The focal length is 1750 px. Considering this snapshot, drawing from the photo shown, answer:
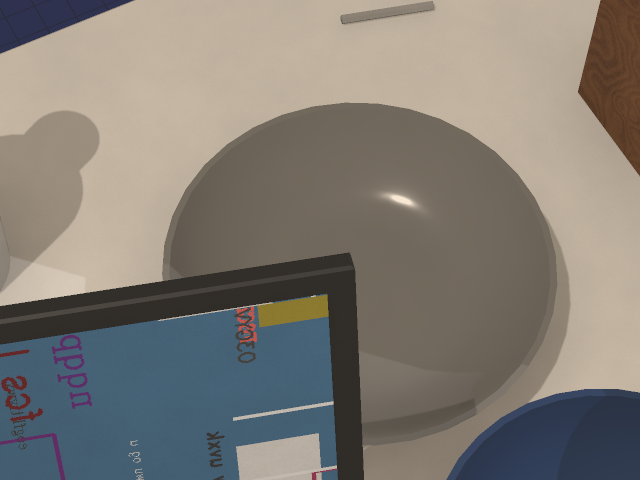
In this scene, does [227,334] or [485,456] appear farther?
[485,456]

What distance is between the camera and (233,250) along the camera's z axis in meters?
0.768

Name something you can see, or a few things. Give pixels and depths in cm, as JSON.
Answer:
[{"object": "bowl", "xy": [408, 244], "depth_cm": 77.8}]

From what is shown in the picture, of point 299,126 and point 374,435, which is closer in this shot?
point 374,435

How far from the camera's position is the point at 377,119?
782 mm

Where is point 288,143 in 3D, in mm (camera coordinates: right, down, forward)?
(-14, -43, 781)

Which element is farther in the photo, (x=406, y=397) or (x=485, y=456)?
(x=406, y=397)

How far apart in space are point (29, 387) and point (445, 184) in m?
0.296

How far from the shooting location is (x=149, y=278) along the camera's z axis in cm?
77.2

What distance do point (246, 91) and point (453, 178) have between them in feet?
0.370

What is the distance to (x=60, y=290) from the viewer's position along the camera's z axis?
0.768m

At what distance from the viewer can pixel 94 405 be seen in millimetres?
542

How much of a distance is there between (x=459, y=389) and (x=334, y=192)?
115 millimetres

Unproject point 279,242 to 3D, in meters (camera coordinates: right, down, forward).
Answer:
(-0.018, 0.001, 0.778)

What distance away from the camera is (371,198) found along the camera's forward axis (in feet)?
2.584

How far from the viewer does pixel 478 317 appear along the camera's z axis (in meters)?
0.756

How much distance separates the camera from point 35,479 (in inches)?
21.98

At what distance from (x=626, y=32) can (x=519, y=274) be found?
4.53 inches
